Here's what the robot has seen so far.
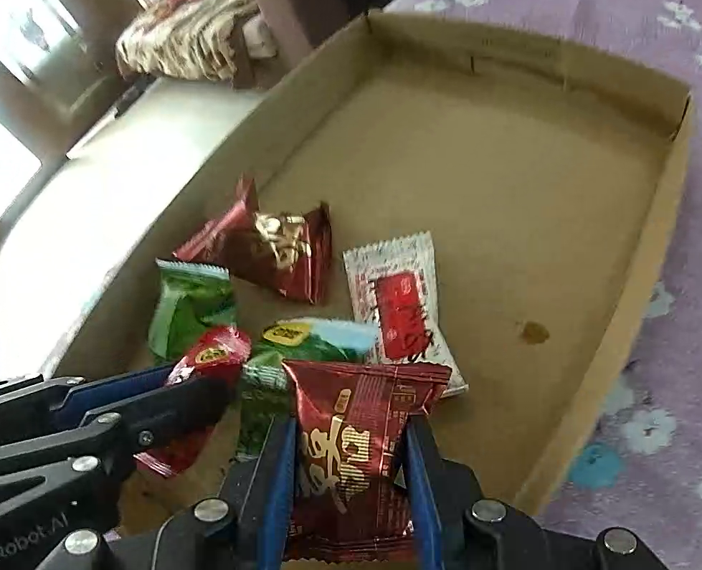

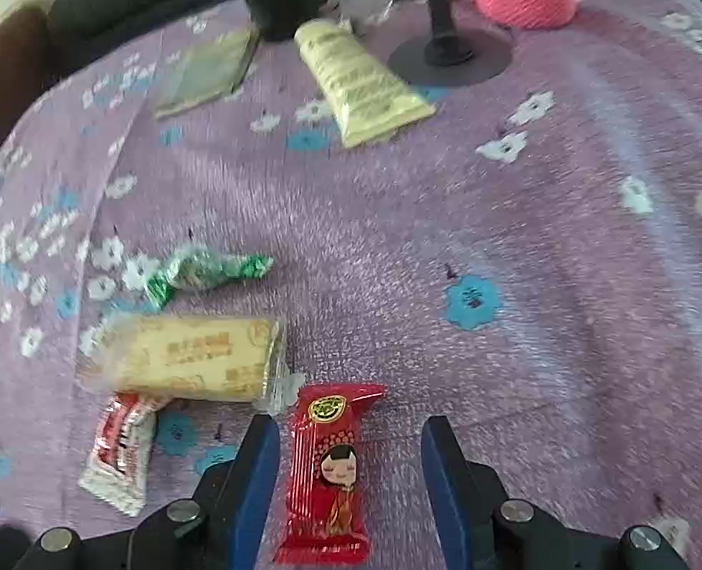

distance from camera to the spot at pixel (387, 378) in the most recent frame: 16 centimeters.
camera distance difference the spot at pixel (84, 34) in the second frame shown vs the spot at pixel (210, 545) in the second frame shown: 107 centimeters.
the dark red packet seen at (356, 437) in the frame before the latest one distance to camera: 11 centimeters.
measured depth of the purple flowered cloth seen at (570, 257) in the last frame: 16 centimeters.
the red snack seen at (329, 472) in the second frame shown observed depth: 13 centimeters.
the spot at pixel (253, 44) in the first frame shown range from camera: 134 centimeters.
